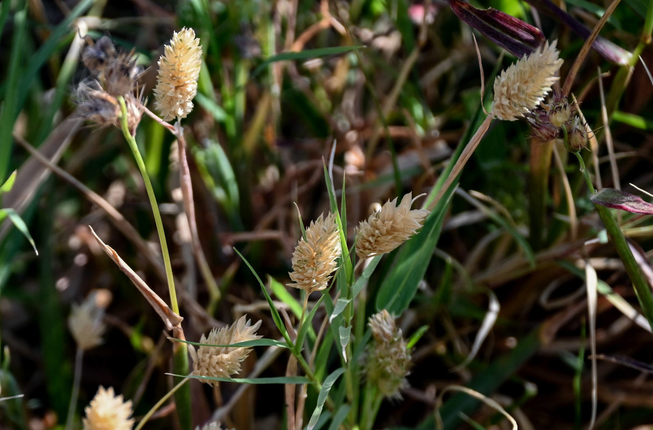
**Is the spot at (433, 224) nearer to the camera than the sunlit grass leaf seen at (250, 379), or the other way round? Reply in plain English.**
It's the sunlit grass leaf seen at (250, 379).

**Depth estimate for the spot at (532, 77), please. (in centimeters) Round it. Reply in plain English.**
Roughly 20 cm from the viewpoint.

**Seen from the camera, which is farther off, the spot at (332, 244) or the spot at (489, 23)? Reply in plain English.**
My answer is the spot at (489, 23).

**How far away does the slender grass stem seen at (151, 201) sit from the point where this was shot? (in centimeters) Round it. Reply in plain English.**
It's about 22 cm away.

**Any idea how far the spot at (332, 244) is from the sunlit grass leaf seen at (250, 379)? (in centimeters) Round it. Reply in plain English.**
About 5 cm apart.

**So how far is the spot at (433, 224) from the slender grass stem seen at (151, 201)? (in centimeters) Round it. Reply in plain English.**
Around 9 cm, point to point.

